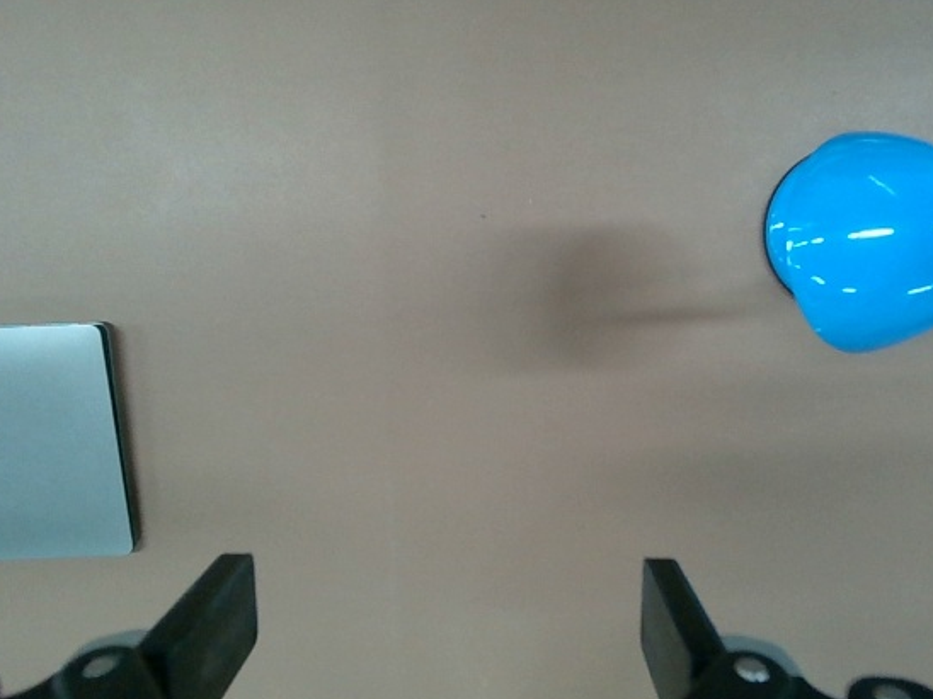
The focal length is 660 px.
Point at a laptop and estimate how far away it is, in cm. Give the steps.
Position in the image: (38, 470)
Edge pixels: (35, 325), (42, 556)
Size in the image = √((42 - 35)² + (556 - 325)²) = 231 px
True size ≈ 21.2 cm
Distance from the camera = focal length × true size / size in the image = 660 × 21.2 / 231 = 60.6 cm
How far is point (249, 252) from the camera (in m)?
0.561
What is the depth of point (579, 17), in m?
0.537
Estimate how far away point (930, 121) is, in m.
0.550
